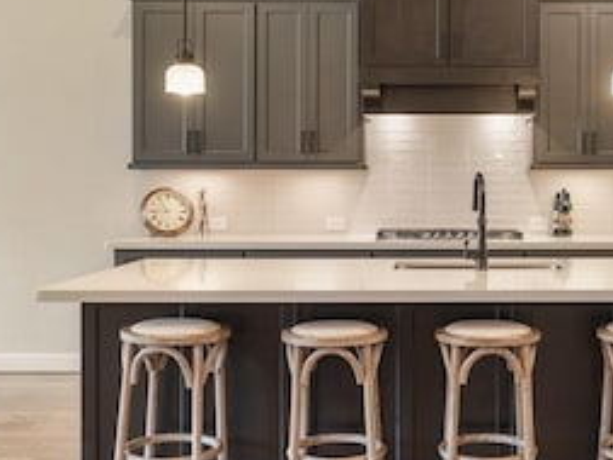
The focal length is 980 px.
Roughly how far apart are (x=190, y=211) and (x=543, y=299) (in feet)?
11.2

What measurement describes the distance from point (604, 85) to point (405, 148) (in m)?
1.28

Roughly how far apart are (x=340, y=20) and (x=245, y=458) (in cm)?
297

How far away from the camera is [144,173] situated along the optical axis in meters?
6.34

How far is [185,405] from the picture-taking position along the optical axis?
365cm

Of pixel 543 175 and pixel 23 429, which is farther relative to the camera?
pixel 543 175

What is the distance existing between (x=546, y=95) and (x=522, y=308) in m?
2.52

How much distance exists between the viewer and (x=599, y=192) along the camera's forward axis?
236 inches

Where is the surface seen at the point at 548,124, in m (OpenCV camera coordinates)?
(1.45, -0.63, 5.72)

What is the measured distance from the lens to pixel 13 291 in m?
6.47

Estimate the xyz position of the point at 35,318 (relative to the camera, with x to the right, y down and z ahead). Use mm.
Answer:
(-1666, 540, 6454)

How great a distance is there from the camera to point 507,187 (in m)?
6.04

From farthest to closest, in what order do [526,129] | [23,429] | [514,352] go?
[526,129], [23,429], [514,352]

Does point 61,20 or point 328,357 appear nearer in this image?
point 328,357

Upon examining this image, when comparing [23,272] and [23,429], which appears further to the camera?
[23,272]

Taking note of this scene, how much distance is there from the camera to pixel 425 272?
144 inches

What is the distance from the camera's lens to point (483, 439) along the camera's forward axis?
3.30 metres

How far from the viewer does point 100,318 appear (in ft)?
11.9

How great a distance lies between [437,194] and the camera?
6.08m

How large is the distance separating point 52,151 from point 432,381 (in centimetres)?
363

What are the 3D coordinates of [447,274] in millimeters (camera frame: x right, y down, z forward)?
(521, 165, 3607)

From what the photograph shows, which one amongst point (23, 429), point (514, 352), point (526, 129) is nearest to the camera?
point (514, 352)

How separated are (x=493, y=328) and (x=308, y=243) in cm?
253
